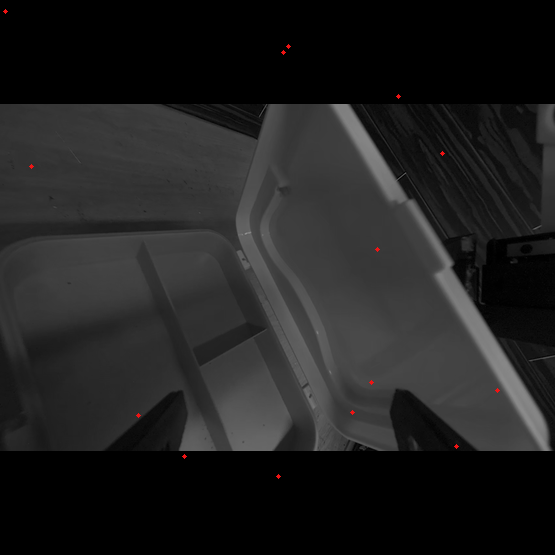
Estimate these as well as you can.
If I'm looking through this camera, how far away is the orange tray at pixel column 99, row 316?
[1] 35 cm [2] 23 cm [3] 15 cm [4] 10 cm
[3]
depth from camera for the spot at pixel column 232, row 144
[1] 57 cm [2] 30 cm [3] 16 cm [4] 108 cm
[1]
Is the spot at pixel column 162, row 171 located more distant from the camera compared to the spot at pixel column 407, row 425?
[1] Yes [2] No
[1]
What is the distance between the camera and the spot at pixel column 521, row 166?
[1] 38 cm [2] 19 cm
[1]
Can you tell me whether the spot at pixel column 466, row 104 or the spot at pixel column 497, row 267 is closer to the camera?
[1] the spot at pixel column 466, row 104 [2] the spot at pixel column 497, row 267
[2]
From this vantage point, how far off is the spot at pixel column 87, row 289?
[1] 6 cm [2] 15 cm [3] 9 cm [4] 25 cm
[2]
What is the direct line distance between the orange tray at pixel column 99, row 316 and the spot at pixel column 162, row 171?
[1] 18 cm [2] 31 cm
[2]
